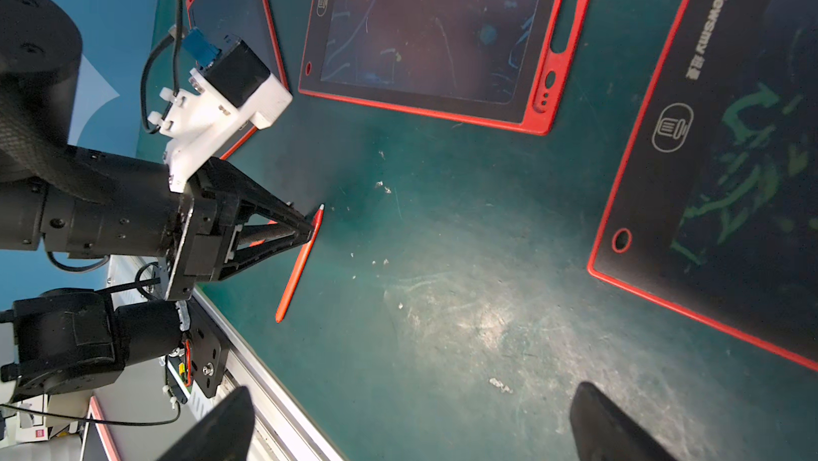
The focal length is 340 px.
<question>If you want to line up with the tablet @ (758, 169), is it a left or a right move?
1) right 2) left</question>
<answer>1</answer>
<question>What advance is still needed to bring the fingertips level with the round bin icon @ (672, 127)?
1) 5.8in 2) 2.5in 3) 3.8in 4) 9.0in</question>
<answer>3</answer>
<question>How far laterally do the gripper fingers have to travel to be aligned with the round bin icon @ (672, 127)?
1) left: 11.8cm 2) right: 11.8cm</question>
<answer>2</answer>
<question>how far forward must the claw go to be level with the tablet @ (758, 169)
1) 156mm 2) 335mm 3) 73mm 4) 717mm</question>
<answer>3</answer>
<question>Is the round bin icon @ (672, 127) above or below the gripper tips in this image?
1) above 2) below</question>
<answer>1</answer>
